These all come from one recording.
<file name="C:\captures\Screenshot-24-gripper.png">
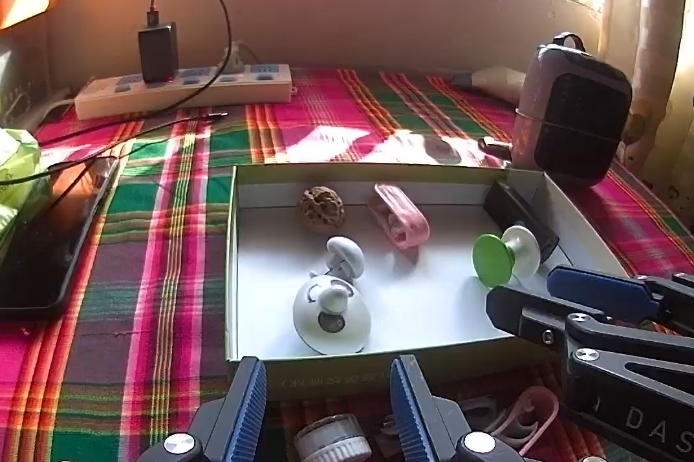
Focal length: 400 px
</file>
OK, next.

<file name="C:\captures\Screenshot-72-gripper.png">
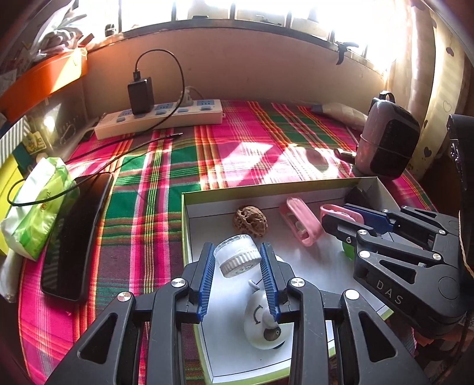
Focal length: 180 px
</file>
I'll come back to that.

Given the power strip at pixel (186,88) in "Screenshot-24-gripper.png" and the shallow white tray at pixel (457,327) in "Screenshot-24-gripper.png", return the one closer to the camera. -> The shallow white tray
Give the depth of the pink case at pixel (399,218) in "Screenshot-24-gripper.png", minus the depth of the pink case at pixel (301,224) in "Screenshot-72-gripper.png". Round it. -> 8 cm
